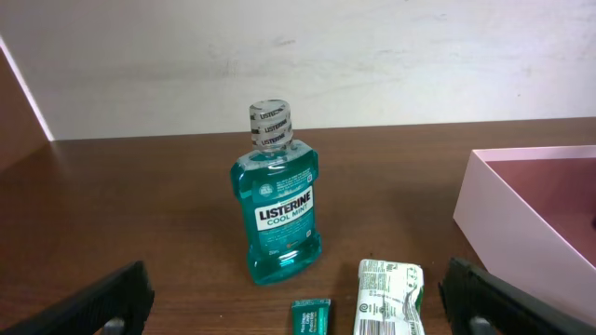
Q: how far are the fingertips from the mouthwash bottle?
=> Roughly 5.8 in
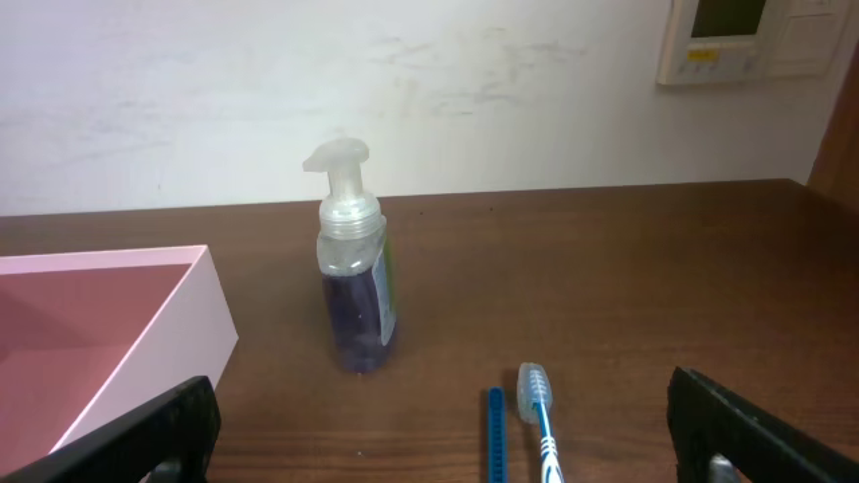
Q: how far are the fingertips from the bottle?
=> Roughly 7.8 in
